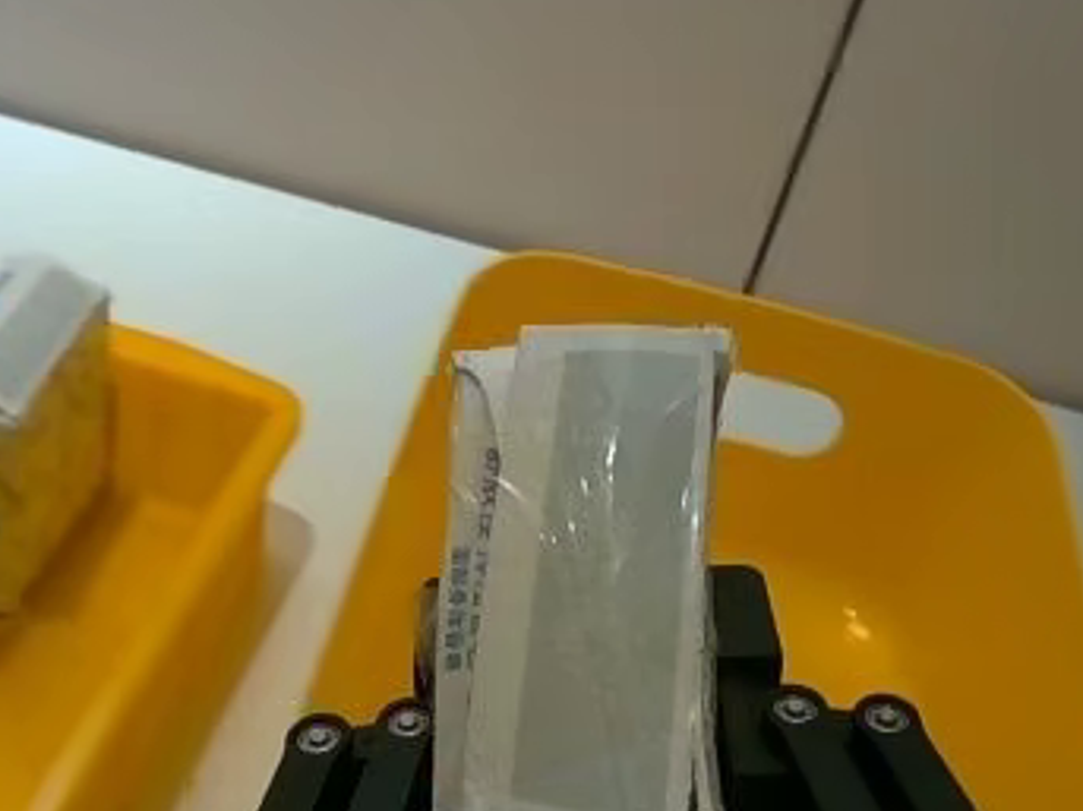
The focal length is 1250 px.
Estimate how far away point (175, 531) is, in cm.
44.6
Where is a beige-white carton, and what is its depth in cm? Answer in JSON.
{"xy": [14, 443], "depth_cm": 34.7}
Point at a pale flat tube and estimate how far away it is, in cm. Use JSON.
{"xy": [588, 569], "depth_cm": 14.7}
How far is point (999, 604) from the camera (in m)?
0.405
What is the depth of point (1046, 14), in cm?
49.0
